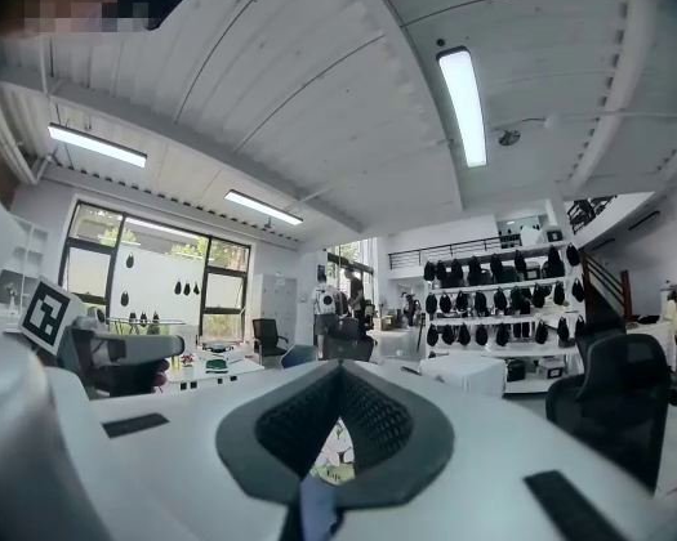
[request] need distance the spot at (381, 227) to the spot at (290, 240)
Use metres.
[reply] approx 2.267 metres
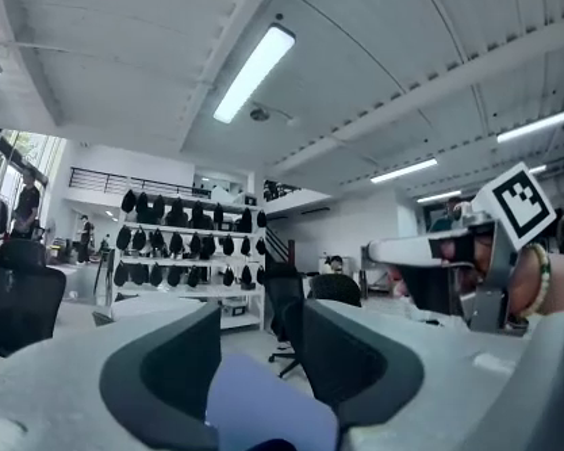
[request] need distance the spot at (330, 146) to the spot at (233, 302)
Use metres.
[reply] approx 2.832 metres
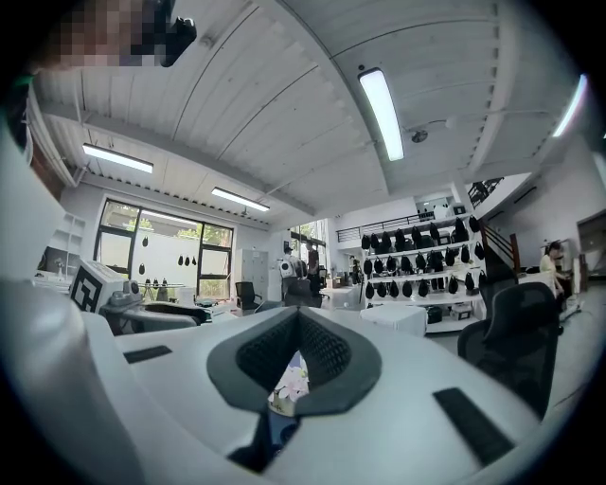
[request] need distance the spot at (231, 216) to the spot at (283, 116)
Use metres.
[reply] approx 3.265 metres
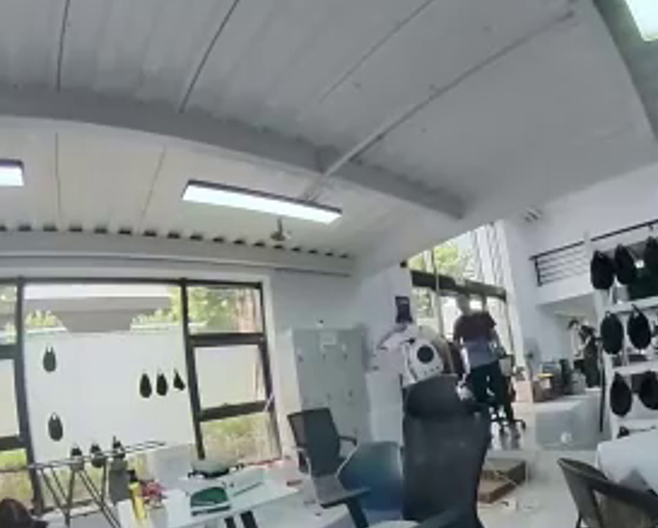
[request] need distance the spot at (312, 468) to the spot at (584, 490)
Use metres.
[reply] approx 2.698 metres
